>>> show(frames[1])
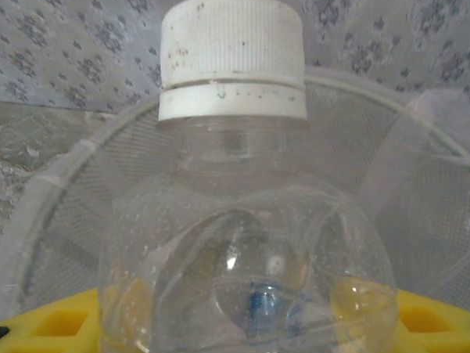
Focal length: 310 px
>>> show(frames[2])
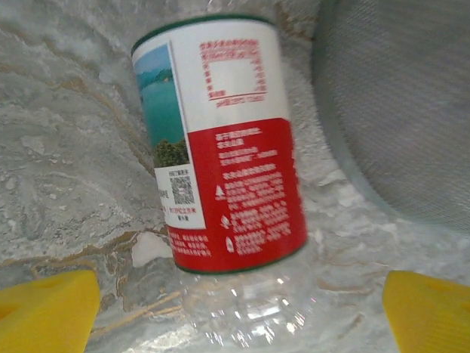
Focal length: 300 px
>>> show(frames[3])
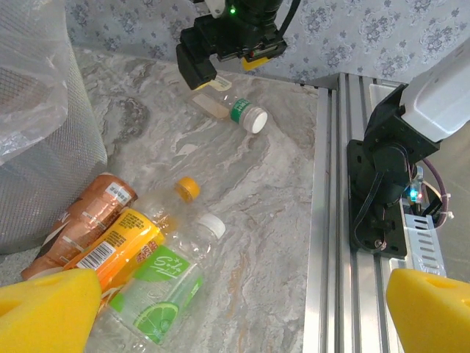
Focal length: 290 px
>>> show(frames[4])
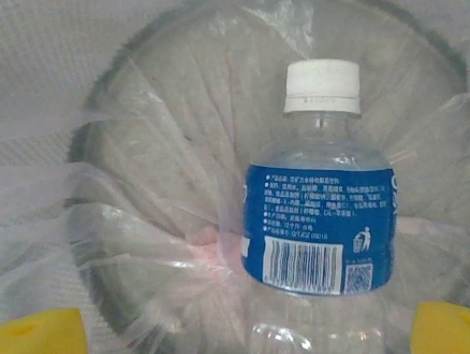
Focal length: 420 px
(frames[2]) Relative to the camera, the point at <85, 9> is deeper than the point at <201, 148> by 0.039 meters.
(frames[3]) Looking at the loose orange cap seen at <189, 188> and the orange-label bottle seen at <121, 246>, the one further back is the loose orange cap.
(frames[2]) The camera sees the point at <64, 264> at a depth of 0.145 meters.
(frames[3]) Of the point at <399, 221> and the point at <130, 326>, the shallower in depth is the point at <130, 326>.
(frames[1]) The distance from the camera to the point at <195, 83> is 0.074 meters.
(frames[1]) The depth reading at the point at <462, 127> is 0.184 meters.
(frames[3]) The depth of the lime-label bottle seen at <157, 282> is 0.272 meters.
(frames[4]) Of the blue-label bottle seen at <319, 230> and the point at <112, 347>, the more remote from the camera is the point at <112, 347>.
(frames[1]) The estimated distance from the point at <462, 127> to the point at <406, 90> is 0.277 meters.
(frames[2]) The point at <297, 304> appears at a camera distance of 0.188 meters.
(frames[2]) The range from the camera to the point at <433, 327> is 0.070 meters.
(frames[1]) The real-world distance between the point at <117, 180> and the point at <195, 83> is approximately 0.132 meters.
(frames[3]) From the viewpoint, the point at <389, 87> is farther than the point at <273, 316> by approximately 0.283 meters.
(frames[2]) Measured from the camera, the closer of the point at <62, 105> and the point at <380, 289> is the point at <62, 105>.
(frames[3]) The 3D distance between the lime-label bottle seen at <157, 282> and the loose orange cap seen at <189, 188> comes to 0.122 meters.
